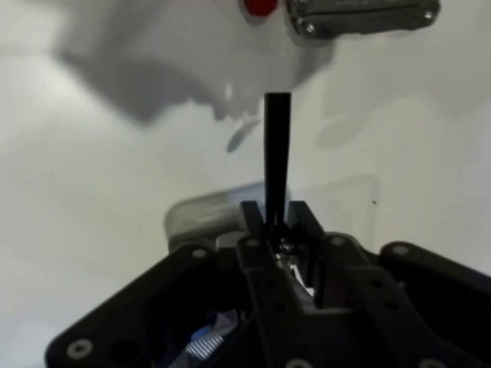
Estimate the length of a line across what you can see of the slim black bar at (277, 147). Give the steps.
Physical size: about 5.6 cm
Endpoints: (276, 226), (278, 92)
Apparent size = sqrt((278 - 276)^2 + (226 - 92)^2) = 134 px
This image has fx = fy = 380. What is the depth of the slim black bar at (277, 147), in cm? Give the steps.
Depth = focal length * physical size / apparent size = 380 * 5.6 / 134 = 15.9 cm
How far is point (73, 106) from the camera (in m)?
0.237
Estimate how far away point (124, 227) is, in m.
0.289
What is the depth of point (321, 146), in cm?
29.4
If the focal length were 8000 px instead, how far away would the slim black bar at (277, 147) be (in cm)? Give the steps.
Depth = focal length * physical size / apparent size = 8000 * 5.6 / 134 = 334.3 cm
